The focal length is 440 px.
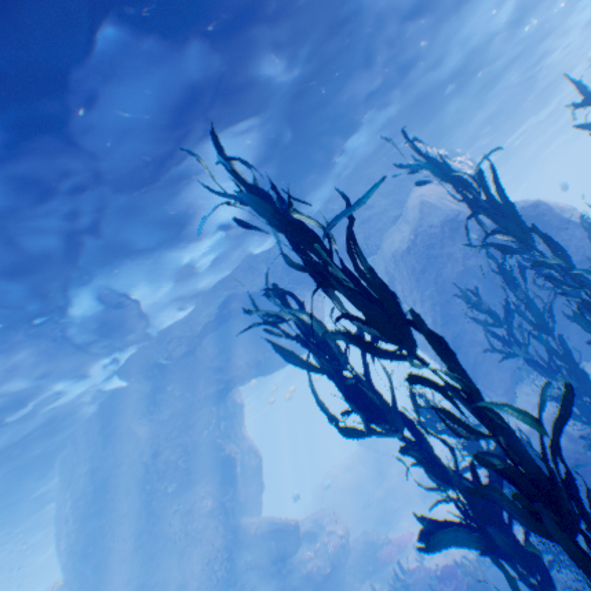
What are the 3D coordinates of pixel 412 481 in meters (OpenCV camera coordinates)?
(7.22, 11.05, 27.14)

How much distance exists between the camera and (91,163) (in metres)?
8.79

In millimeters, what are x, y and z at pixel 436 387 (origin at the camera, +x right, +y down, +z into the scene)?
(1057, 672, 3253)

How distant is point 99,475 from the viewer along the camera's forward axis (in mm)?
21021

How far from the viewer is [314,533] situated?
20162mm

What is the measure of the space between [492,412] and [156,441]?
1780 cm

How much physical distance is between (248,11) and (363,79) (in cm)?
485

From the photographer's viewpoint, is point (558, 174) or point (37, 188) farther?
point (558, 174)

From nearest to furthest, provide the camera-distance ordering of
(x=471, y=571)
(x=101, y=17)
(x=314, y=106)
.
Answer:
(x=101, y=17) < (x=314, y=106) < (x=471, y=571)

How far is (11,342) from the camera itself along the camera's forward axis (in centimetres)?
1241

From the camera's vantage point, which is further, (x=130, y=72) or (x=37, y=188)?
(x=37, y=188)

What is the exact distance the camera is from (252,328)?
20.5m

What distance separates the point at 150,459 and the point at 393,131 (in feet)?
51.6

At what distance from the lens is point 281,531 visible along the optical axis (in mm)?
19049

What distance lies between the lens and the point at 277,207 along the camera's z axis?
3.70 meters

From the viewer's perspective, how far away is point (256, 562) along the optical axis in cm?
2004

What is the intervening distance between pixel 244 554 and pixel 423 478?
10038 millimetres

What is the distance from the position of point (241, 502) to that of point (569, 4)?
1039 inches

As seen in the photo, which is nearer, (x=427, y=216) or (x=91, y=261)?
(x=91, y=261)

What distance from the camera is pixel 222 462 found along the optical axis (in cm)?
2105

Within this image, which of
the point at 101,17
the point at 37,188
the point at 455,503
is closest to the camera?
the point at 455,503

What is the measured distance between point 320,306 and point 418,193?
8653mm

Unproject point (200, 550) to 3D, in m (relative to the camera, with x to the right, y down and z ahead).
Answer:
(-3.57, 9.91, 19.07)
